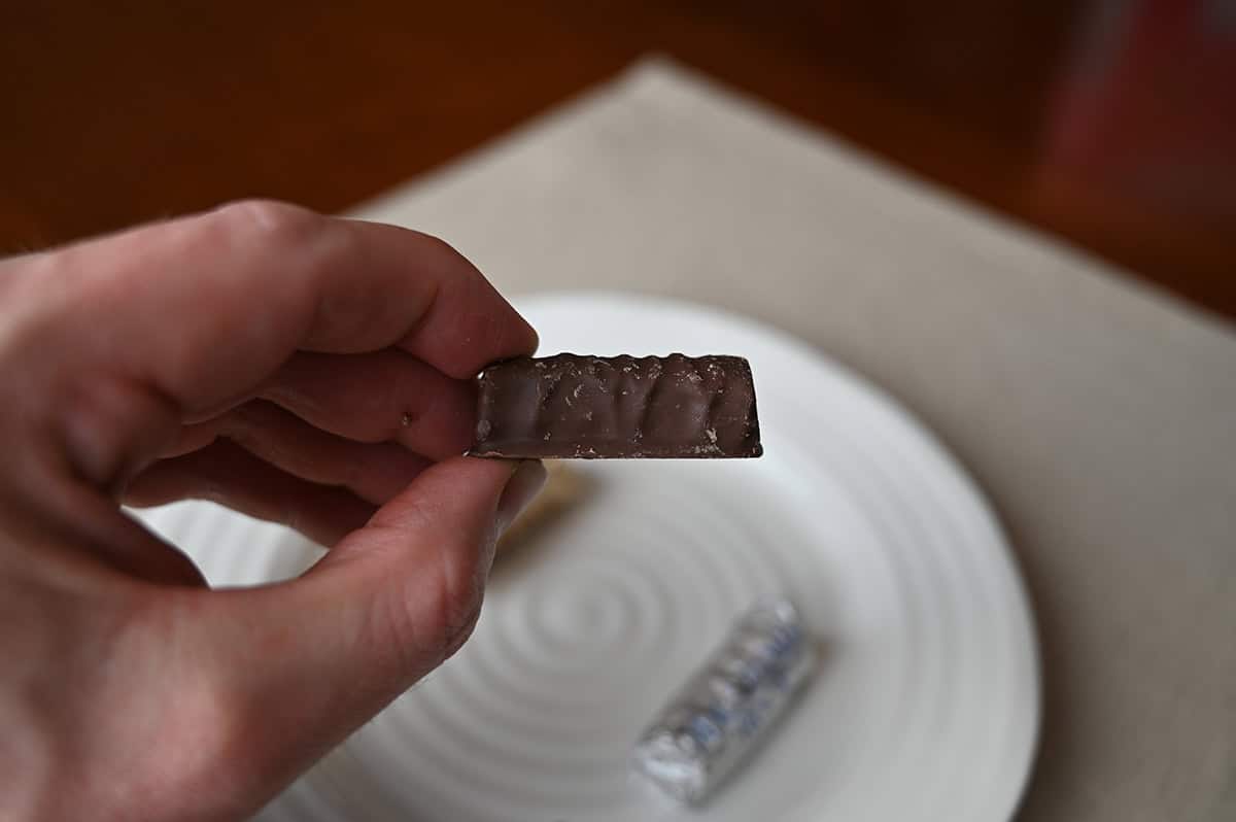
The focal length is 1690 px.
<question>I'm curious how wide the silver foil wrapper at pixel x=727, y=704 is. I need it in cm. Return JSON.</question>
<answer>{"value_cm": 1.8}</answer>
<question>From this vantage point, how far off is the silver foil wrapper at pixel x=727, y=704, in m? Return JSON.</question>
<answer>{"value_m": 0.336}</answer>
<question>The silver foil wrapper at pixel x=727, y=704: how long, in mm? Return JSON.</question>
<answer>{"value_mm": 44}</answer>
